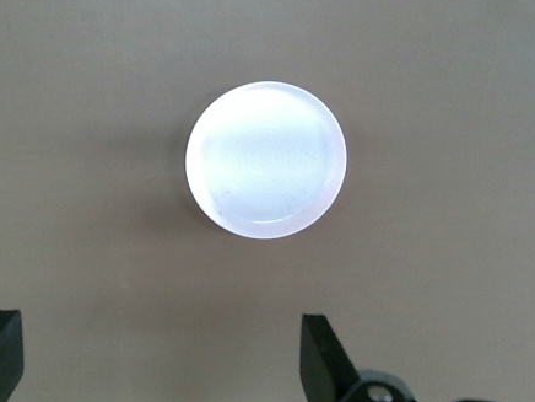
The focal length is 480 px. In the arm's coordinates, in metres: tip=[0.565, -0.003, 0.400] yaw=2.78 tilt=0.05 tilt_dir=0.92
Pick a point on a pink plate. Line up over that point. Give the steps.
Pink plate: at (265, 159)
Spot straight below the gripper: (189, 147)
Error right in the image ≈ 0.090 m
Error up in the image ≈ -0.016 m
Image right, in the arm's axes = (cos(yaw), sin(yaw)) = (cos(2.78), sin(2.78)) = (-0.935, 0.354)
Image up, in the arm's axes = (-sin(yaw), cos(yaw)) = (-0.354, -0.935)
Move = error right × image right + error up × image up = 0.090 × (-0.935, 0.354) + (-0.016) × (-0.354, -0.935) = (-0.078, 0.047) m
Target = tip + move = (0.565, -0.003) + (-0.078, 0.047) = (0.487, 0.044) m
Length of the move = √((-0.078)² + 0.047²) = 0.091 m
Lined up already (within 0.02 m)? 0.091 ≥ 0.02, so no
